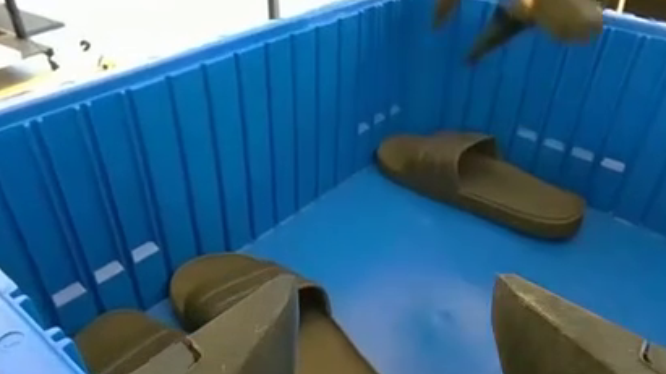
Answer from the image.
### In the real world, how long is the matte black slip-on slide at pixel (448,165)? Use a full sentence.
The real-world length of the matte black slip-on slide at pixel (448,165) comes to approximately 23.2 centimetres.

